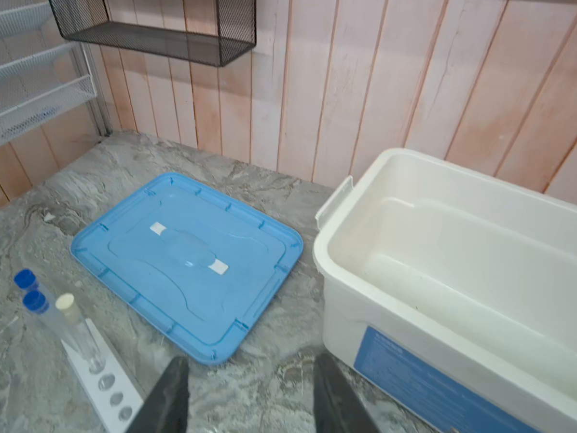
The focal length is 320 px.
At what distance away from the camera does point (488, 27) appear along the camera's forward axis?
0.44 meters

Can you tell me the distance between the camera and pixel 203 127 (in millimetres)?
692

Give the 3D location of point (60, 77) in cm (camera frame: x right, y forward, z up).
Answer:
(-50.7, 63.9, 28.8)

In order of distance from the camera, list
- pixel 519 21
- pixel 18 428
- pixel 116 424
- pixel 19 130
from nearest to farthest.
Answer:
pixel 116 424 < pixel 18 428 < pixel 519 21 < pixel 19 130

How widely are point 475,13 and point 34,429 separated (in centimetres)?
70.6

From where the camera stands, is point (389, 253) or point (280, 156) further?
point (280, 156)

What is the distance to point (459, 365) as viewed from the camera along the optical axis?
289mm

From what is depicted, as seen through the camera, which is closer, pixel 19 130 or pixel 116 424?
pixel 116 424

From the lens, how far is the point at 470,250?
18.36 inches

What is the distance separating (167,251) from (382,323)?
13.68 inches

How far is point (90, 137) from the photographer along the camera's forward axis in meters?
0.76

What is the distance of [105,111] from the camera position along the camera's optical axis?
764 mm

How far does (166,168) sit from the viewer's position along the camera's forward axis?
26.52 inches

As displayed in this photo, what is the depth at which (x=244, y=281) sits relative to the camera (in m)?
0.49

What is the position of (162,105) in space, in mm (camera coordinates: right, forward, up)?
(-295, 700, 240)

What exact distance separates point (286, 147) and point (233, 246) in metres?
0.23

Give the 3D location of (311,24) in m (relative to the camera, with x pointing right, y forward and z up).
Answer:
(0.035, 0.500, 0.287)

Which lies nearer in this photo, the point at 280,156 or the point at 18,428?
the point at 18,428

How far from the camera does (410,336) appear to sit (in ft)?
0.99

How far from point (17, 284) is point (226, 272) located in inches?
10.55

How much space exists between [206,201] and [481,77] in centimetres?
47.1

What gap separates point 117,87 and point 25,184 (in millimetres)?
295

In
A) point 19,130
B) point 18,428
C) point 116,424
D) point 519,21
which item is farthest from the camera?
point 19,130
